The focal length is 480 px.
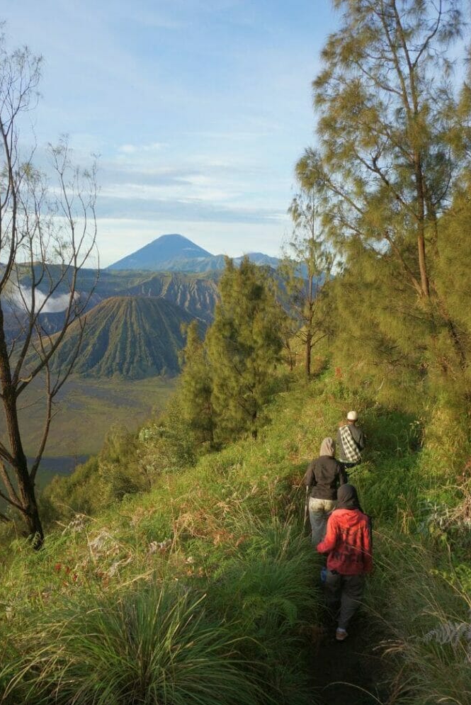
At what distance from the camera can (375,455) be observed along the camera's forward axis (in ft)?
24.8

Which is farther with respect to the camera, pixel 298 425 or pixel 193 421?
pixel 193 421

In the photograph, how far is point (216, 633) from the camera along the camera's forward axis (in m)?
2.58

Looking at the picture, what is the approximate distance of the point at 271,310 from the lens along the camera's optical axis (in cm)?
1530

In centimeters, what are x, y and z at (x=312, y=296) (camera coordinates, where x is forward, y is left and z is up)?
(1553, -248, 180)

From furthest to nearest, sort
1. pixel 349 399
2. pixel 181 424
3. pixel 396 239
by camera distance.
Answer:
pixel 181 424, pixel 349 399, pixel 396 239

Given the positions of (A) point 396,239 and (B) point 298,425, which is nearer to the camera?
(A) point 396,239

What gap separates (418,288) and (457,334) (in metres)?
0.94

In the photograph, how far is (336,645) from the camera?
3.79 meters

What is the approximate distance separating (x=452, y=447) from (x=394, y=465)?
98 centimetres

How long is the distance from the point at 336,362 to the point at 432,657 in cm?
511

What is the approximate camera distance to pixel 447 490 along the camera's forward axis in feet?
18.8

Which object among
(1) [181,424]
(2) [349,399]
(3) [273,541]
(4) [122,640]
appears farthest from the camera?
(1) [181,424]

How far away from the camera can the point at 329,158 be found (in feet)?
22.4

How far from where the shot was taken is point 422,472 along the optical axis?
6448mm

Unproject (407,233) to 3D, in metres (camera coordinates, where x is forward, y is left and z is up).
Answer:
(6.49, -2.32, 1.60)

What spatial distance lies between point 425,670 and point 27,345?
16.8 ft

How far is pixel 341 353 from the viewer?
273 inches

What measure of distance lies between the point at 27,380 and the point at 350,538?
4121mm

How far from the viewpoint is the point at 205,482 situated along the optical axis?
26.3 feet

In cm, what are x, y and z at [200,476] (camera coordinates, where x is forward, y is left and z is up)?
(881, 63, -225)

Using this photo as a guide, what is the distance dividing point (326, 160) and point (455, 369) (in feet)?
11.1

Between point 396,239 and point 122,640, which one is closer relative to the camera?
point 122,640
